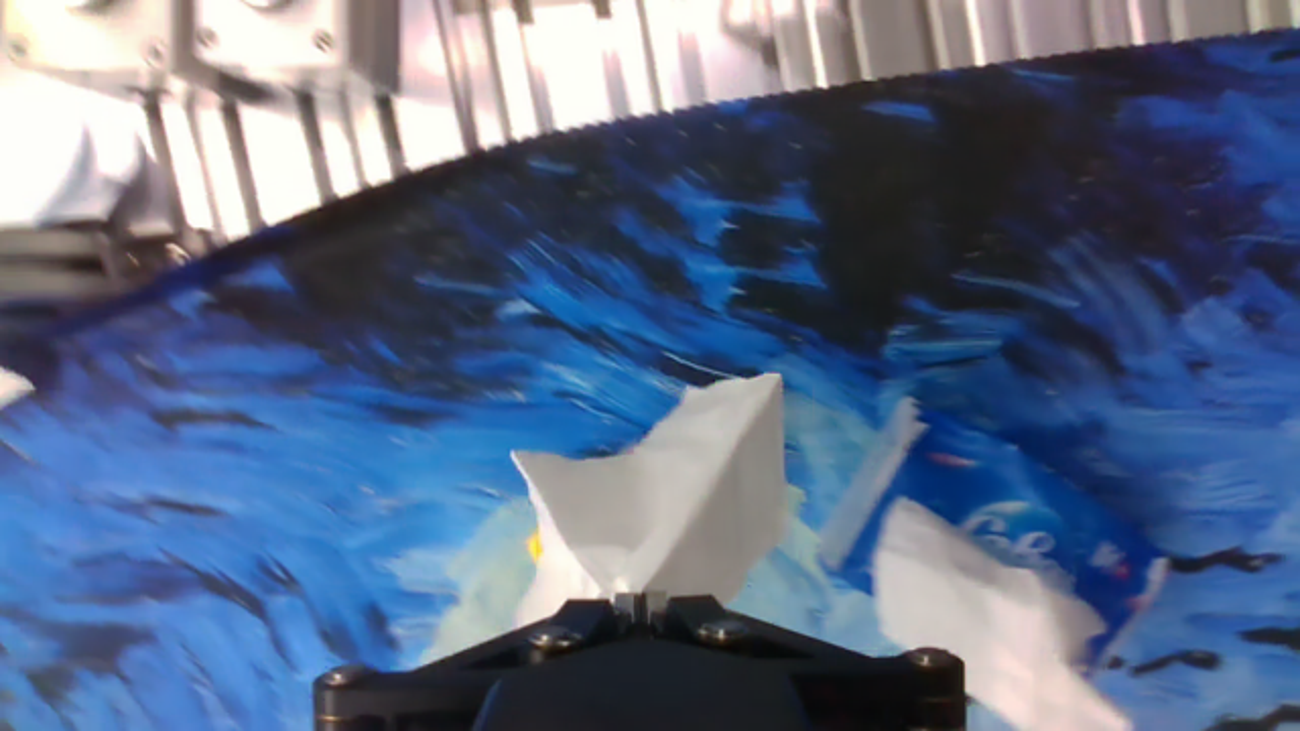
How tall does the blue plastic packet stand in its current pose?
I'd say 0.058 m.
